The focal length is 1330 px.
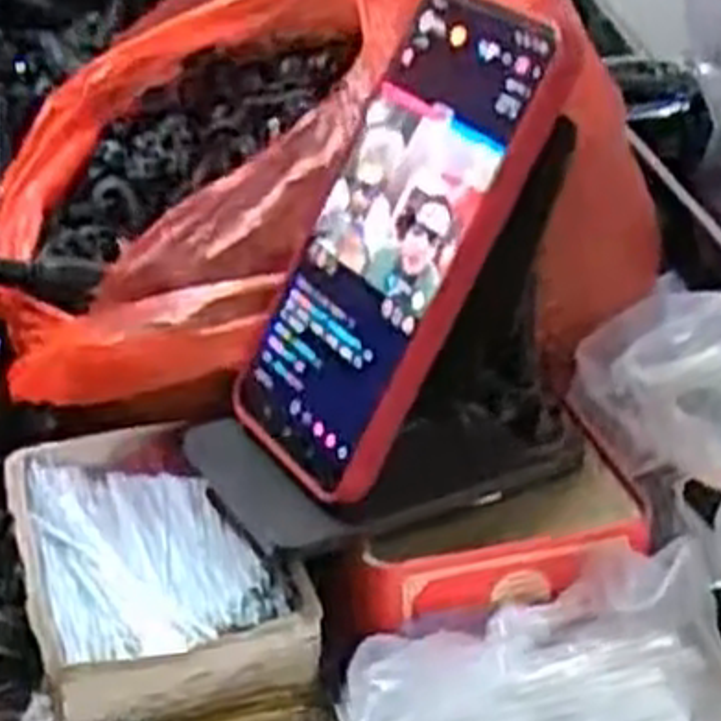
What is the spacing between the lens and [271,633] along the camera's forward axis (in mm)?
416

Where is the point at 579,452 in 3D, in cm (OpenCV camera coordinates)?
(7.8, 3.3, 46.6)

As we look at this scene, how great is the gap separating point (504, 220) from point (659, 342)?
107 millimetres

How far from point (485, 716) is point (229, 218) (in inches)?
7.86

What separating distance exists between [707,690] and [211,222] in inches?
9.30

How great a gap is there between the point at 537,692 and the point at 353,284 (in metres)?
0.141

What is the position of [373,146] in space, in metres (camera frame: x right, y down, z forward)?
(0.005, -0.070, 0.440)

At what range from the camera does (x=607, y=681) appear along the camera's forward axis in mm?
409

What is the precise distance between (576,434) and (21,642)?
0.665ft

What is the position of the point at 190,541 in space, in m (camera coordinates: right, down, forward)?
(-0.058, 0.062, 0.459)

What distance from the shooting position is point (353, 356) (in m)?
0.430

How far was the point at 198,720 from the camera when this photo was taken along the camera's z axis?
16.46 inches

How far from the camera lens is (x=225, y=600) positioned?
428 millimetres

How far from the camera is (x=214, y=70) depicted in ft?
2.100

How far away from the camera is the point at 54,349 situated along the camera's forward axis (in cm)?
50.4

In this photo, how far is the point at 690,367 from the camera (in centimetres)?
46.0

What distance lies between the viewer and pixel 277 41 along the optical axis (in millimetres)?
639
